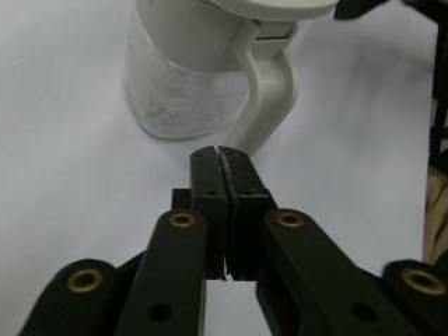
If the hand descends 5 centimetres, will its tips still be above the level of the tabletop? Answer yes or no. Yes.
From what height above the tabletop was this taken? ~17.4 centimetres.
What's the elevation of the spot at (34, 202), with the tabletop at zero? ~0.0 centimetres.
